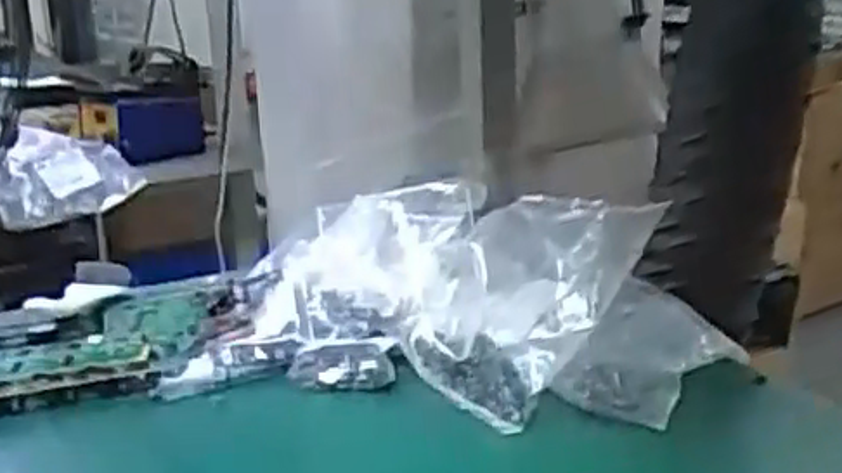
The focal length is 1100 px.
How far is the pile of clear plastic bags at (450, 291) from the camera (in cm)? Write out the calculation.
Edge pixels: (234, 310), (747, 362)
Real span ≈ 39.8 cm
Span in pixels = √((747 − 234)² + (362 − 310)²) = 516 px
Distance = focal length × real span ÷ span in pixels = 1100 × 39.8 ÷ 516 = 84.8 cm
